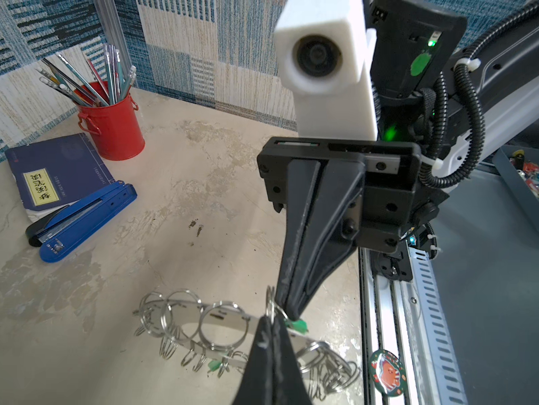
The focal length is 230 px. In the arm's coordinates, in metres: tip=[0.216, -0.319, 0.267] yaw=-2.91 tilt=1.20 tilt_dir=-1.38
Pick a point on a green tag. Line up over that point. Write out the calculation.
Green tag: at (387, 370)
Where the gripper would land: (246, 384)
Offset right in the image ≈ 0.193 m
Offset up in the image ≈ 0.014 m
Image right, in the arm's axes = (cos(yaw), sin(yaw)) = (cos(-2.91), sin(-2.91)) = (-0.973, -0.230)
Image up, in the arm's axes = (-sin(yaw), cos(yaw)) = (0.230, -0.973)
Move = offset right × image right + offset up × image up = 0.193 × (-0.973, -0.230) + 0.014 × (0.230, -0.973) = (-0.185, -0.058) m
Target = tip + move = (0.216, -0.319) + (-0.185, -0.058) = (0.031, -0.377) m
Length of the move = √((-0.185)² + (-0.058)²) = 0.194 m
Lined up before moving (within 0.02 m)? 0.194 ≥ 0.02, so no
